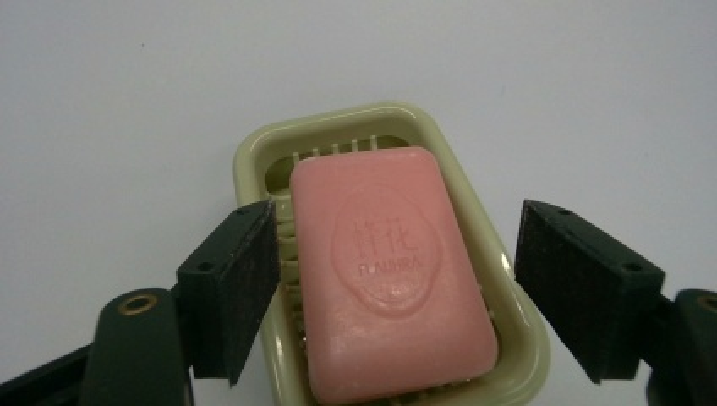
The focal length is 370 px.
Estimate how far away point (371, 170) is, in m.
0.12
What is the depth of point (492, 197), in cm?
17.1
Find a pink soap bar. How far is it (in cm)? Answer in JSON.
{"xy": [401, 334], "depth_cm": 9.8}
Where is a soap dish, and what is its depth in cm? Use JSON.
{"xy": [389, 124], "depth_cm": 15.7}
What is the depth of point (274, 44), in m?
0.22
